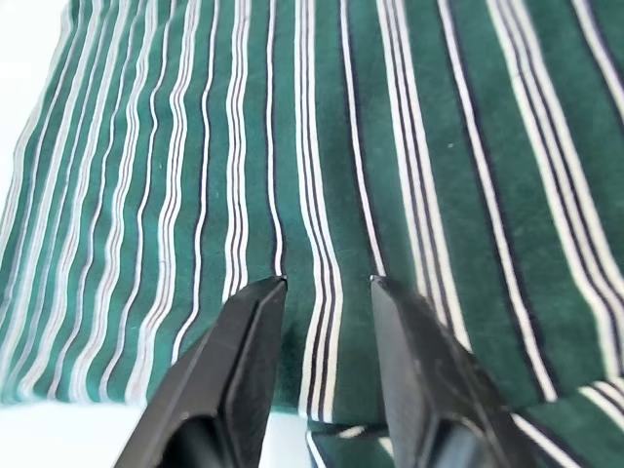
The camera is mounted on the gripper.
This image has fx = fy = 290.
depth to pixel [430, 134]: 112 millimetres.
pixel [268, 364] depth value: 74 millimetres.
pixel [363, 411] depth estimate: 92 millimetres.
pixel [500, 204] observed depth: 101 millimetres.
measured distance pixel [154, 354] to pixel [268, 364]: 81 millimetres.
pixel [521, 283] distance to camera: 88 millimetres.
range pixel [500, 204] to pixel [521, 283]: 29 millimetres.
